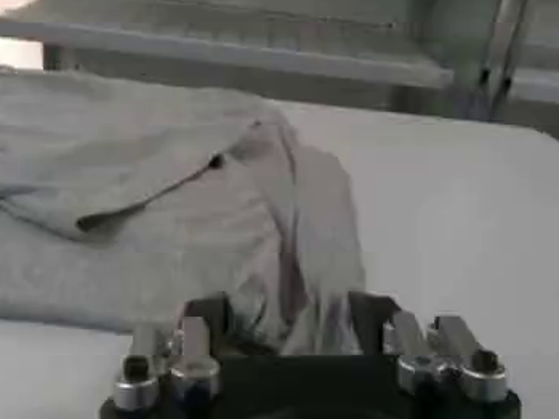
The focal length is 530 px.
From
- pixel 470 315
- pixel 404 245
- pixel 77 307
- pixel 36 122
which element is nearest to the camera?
pixel 77 307

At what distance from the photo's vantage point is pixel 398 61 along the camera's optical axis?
3.494 ft

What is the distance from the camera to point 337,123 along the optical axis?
0.48m

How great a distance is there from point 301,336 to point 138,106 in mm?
306

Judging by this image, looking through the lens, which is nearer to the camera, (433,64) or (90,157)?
(90,157)

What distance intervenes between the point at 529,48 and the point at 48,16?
1.12m

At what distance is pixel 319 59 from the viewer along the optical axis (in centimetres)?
102.3

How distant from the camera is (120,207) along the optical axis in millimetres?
280

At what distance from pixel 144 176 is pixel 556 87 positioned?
102.1cm

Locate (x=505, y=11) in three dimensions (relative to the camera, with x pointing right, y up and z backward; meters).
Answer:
(0.384, 0.336, -0.889)

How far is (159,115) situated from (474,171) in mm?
261

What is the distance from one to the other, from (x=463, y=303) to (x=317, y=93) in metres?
1.17

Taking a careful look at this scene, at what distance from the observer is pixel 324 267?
260 mm

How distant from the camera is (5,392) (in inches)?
7.05

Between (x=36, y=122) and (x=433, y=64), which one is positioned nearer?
(x=36, y=122)

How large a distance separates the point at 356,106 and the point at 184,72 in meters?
0.46

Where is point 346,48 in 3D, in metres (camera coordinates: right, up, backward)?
(0.141, 0.338, -1.106)

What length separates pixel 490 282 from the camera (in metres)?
0.28

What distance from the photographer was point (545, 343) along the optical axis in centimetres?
24.2

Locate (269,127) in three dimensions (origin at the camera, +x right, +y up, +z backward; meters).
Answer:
(-0.007, 0.062, -0.401)

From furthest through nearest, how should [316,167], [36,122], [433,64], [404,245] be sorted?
[433,64] > [36,122] > [316,167] > [404,245]

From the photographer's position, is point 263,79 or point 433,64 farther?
point 263,79

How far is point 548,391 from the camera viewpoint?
8.48 inches
